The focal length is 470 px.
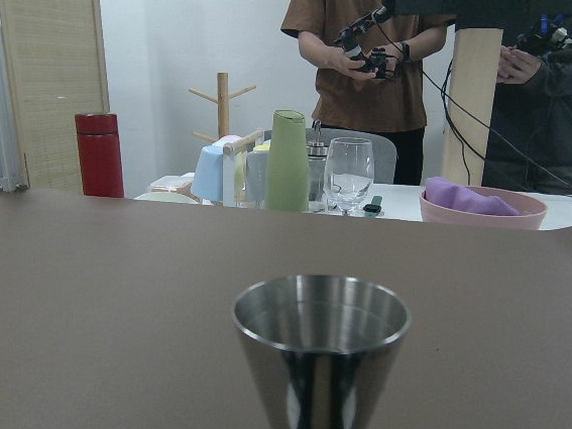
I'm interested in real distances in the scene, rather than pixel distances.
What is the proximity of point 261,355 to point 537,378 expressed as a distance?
26.5cm

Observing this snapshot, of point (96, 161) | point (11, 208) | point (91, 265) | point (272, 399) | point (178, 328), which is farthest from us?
point (96, 161)

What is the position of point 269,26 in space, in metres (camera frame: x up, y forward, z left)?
(0.959, 2.423, 0.083)

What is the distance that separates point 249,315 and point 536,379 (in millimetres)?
257

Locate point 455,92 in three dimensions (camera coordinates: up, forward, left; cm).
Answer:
(29.1, 113.1, -40.4)

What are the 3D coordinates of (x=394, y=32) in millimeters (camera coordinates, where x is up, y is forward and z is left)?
(585, 1532, -351)

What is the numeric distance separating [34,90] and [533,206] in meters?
1.492

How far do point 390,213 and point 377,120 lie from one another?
0.623 metres

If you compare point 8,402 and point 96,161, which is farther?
point 96,161

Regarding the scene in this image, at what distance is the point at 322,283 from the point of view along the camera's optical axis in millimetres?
144

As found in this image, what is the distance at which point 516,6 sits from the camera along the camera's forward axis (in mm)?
1056

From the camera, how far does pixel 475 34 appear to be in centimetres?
108.9

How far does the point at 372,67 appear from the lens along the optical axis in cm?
147.9

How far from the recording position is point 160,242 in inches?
21.14

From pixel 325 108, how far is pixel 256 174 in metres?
0.926

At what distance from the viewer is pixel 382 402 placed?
0.924 ft

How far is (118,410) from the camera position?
270mm

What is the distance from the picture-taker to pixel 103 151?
28.87 inches

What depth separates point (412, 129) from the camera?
1.595 m

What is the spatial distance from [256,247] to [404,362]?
0.796 feet

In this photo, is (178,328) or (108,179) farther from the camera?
(108,179)

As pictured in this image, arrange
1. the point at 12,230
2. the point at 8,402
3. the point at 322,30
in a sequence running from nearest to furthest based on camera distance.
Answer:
the point at 8,402 → the point at 12,230 → the point at 322,30

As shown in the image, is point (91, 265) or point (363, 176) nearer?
point (91, 265)
